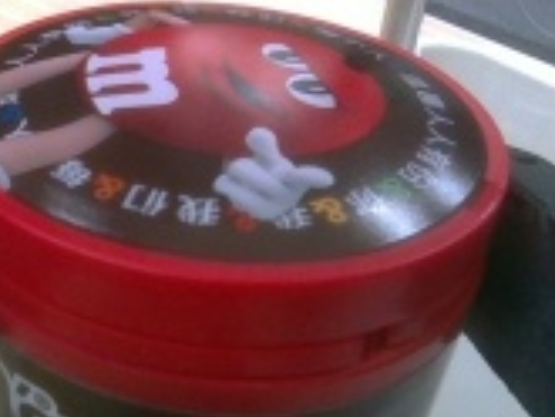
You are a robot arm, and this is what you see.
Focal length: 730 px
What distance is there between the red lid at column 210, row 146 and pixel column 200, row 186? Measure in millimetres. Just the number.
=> 7
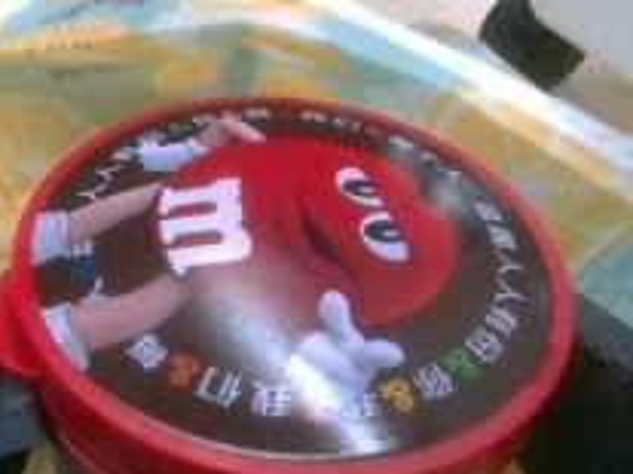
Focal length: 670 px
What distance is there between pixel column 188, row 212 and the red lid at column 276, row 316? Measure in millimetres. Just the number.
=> 18
